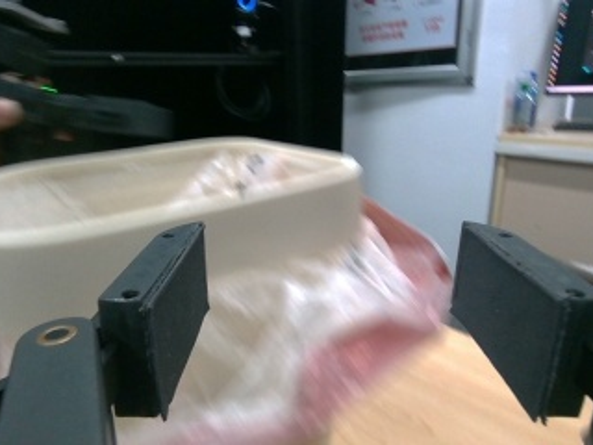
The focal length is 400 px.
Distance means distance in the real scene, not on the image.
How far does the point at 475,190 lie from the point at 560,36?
68.7 centimetres

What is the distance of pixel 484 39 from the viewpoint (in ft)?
4.449

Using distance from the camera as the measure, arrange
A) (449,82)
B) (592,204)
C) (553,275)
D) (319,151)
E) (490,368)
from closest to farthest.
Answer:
1. (553,275)
2. (490,368)
3. (592,204)
4. (449,82)
5. (319,151)

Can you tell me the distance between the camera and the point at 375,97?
67.68 inches

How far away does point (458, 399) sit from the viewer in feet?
1.494

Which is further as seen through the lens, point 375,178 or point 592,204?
point 375,178

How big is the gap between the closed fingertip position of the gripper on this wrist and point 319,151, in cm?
158.6

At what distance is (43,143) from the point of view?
290 mm

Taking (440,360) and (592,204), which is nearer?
(440,360)

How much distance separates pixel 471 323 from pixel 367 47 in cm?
173.0

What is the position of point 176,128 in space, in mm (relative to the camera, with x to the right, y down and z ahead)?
(-427, -336, 1441)

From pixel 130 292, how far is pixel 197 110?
4.966ft

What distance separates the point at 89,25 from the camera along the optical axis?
116.4 centimetres

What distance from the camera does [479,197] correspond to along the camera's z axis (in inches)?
59.58

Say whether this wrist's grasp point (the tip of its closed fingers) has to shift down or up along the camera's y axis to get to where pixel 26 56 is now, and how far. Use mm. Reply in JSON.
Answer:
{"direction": "up", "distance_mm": 132}

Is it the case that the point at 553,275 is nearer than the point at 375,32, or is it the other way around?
the point at 553,275

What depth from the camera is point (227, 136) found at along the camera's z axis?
5.252 feet

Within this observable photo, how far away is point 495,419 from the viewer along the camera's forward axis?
0.426m

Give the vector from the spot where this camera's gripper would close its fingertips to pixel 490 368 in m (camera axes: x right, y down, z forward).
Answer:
(0.233, 0.176, 0.388)

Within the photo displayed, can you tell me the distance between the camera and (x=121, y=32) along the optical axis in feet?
4.024

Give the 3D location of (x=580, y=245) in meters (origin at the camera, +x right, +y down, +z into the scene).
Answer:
(0.949, 0.077, 1.330)

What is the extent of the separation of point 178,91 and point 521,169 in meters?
1.231

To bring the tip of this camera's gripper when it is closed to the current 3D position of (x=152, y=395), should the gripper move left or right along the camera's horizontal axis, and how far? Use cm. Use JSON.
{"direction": "left", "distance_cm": 3.4}

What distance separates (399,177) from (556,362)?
1730mm

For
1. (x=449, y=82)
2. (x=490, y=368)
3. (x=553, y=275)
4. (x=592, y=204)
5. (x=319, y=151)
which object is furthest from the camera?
(x=319, y=151)

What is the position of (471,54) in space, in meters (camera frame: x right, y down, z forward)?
(0.606, -0.581, 1.383)

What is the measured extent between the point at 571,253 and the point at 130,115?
1.515m
